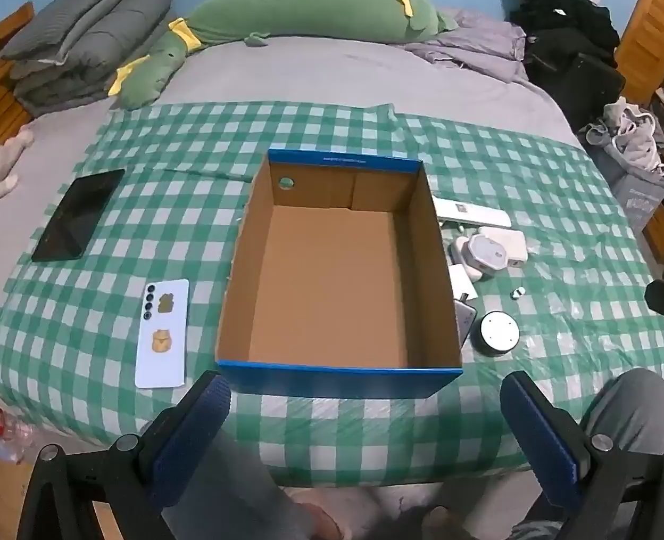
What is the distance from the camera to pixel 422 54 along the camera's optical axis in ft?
2.951

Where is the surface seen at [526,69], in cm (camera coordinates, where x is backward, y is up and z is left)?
(-86.8, 73.8, -68.0)

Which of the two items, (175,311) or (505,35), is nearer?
(175,311)

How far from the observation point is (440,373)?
0.277 meters

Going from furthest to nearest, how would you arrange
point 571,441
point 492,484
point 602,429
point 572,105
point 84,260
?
1. point 572,105
2. point 492,484
3. point 84,260
4. point 602,429
5. point 571,441

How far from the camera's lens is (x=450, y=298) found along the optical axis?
32.3cm

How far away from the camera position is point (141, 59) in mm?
718

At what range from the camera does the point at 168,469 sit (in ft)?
0.223

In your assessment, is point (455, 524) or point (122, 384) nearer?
point (122, 384)

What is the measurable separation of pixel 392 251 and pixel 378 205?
0.085 metres

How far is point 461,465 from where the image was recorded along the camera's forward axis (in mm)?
342

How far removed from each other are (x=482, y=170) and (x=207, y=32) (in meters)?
1.001

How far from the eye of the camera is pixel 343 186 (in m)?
0.498

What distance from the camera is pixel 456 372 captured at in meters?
0.277

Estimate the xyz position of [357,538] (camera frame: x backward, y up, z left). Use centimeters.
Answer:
(-59.2, -64.1, -4.3)

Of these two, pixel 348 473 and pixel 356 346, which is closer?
pixel 348 473

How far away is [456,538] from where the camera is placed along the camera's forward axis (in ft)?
1.451

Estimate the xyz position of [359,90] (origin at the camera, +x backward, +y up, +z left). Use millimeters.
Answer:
(-746, 458, -62)

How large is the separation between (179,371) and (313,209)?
0.322m

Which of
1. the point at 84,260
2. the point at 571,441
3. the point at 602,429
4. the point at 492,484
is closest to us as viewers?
the point at 571,441

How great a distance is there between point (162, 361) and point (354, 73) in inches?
32.66

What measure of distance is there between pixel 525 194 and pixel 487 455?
0.502 meters

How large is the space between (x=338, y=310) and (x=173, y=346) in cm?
22.8
